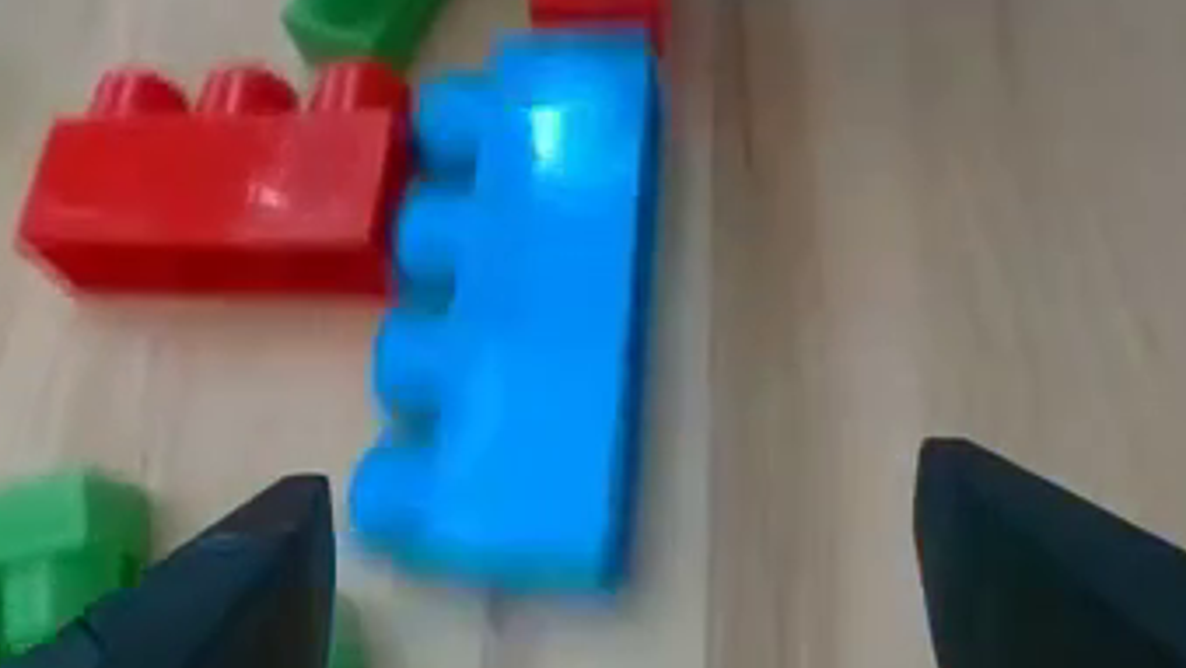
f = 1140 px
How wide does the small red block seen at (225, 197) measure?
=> 5.8 cm
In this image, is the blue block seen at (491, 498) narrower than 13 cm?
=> yes
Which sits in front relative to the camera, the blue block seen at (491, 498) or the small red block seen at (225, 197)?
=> the blue block
